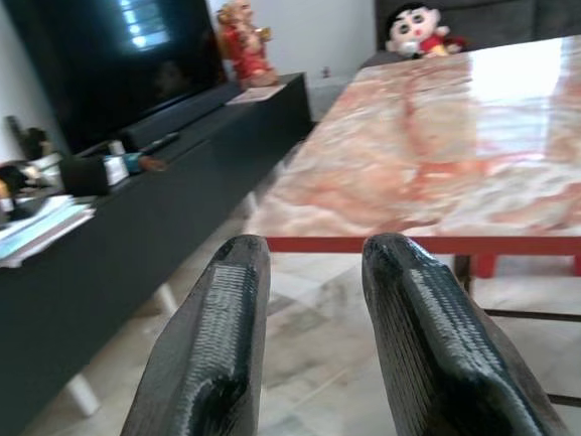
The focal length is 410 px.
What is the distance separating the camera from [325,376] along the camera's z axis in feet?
3.728

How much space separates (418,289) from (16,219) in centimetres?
103.7

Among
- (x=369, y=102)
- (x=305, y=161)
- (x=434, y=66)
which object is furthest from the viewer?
(x=434, y=66)

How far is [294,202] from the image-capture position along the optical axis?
45.2cm

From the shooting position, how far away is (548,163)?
41.3 cm

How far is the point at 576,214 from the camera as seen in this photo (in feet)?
1.082

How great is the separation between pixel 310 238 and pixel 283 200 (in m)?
0.093

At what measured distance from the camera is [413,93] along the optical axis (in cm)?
77.4

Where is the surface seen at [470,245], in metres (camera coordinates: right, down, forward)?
(0.147, 0.022, 0.335)

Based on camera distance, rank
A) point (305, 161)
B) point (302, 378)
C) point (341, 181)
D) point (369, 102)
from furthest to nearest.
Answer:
point (302, 378), point (369, 102), point (305, 161), point (341, 181)

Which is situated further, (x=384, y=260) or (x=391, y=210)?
(x=391, y=210)

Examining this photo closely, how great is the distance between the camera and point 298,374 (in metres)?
1.161

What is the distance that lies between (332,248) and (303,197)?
0.328 ft

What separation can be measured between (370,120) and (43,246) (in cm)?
72.8

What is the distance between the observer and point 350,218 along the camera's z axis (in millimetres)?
397

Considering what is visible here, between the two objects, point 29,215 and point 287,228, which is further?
point 29,215

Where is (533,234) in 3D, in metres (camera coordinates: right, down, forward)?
(0.189, 0.012, 0.318)

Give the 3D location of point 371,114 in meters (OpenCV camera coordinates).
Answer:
(0.137, -0.177, 0.697)

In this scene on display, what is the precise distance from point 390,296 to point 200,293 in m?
0.035

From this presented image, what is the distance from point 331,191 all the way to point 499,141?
0.213 meters

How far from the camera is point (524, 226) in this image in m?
0.330

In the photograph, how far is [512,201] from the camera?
364 millimetres

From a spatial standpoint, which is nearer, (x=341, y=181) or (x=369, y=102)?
(x=341, y=181)
